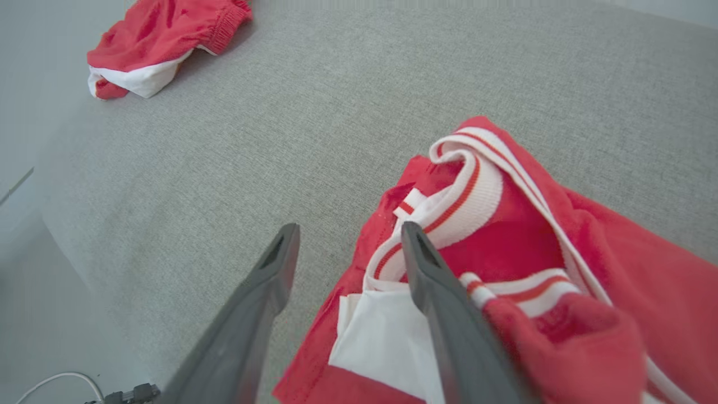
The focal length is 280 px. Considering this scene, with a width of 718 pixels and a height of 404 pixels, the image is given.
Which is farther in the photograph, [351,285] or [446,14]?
[446,14]

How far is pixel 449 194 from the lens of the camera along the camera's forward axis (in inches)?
4.31

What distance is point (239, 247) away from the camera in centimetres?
19.0

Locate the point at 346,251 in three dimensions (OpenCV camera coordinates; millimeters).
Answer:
(-8, 18, 168)

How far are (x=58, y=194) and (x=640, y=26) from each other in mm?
572

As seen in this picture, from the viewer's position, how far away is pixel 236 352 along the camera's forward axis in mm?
62

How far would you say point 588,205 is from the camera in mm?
132

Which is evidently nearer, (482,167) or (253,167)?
(482,167)

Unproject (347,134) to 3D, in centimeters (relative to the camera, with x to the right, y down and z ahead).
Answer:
(-0.9, -6.4, 19.9)

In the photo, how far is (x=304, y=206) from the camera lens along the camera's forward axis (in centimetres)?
18.5

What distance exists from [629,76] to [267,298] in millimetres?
263

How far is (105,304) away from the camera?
0.688 feet

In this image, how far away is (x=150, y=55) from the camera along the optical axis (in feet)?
0.855

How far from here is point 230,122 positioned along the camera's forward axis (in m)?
0.234

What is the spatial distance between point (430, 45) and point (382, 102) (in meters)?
0.071

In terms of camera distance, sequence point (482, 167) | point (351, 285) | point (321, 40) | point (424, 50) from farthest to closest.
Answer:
point (321, 40)
point (424, 50)
point (351, 285)
point (482, 167)

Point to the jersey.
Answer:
(505,235)

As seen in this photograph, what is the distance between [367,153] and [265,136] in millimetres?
87
